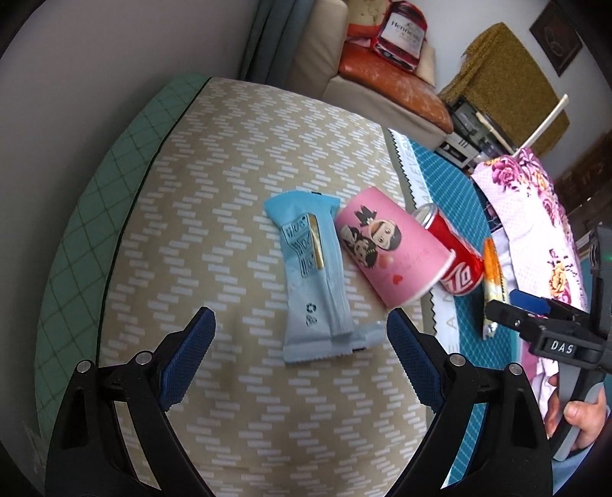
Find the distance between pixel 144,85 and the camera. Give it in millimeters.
226
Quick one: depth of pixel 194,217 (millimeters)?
175
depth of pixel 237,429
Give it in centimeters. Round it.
12
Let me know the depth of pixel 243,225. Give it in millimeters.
186
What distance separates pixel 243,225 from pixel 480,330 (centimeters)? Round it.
31
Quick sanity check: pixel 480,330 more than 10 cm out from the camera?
Yes
